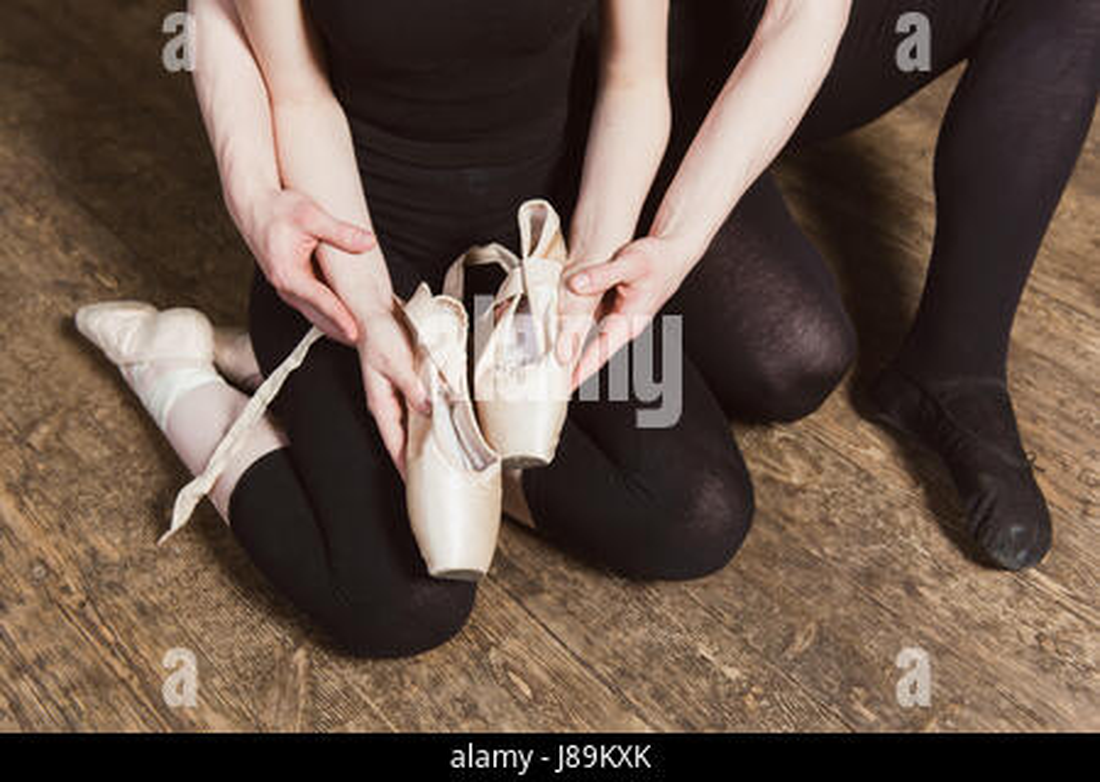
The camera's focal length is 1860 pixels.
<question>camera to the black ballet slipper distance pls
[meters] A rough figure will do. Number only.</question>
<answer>1.5</answer>
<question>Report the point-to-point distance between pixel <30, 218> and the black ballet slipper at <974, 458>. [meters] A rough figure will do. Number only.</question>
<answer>1.0</answer>
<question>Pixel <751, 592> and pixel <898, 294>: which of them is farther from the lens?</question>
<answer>pixel <898, 294></answer>
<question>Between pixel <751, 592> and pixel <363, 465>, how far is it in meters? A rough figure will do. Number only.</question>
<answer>0.3</answer>
